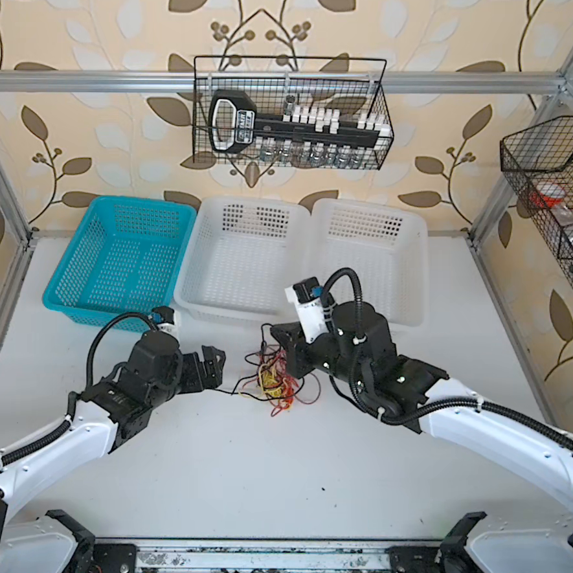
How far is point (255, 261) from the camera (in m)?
1.172
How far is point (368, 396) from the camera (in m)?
0.615
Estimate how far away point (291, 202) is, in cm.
116.1
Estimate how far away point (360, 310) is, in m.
0.575
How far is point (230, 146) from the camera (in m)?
0.892
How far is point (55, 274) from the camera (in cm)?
101.5
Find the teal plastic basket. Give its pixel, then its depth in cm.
(127, 258), 117.6 cm
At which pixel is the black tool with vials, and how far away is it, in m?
(309, 134), 0.838 m
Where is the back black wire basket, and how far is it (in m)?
(249, 111), 0.831 m
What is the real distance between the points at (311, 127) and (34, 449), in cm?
66.1
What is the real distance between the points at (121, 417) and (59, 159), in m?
0.698
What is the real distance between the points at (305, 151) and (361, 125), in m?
0.107
